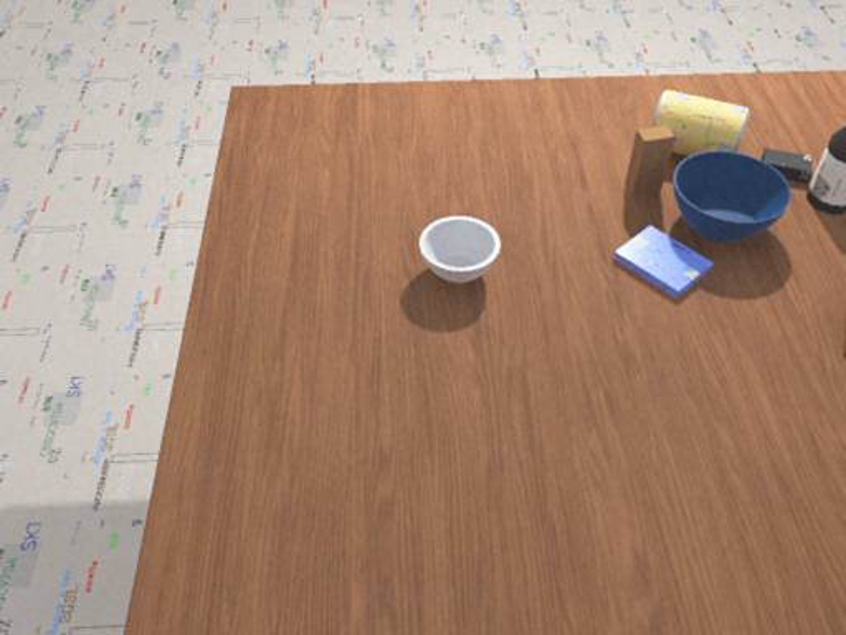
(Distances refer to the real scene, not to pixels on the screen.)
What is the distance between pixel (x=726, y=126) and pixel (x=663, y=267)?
approximately 9 inches
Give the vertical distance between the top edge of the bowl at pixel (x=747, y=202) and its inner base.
approximately 2 inches
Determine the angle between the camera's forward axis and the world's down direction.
approximately 42 degrees
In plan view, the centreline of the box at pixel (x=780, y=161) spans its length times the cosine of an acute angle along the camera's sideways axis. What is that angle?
approximately 19 degrees
